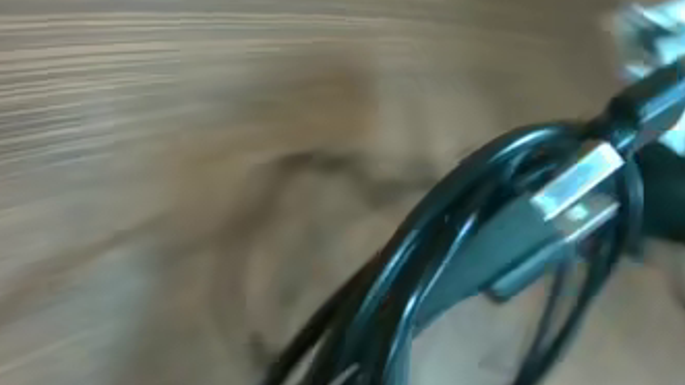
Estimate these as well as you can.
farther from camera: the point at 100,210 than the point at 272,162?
No.
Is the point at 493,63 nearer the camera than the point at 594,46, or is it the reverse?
The point at 493,63.
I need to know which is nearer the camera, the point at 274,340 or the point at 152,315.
The point at 152,315.
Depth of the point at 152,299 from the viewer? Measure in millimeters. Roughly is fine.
261 millimetres.
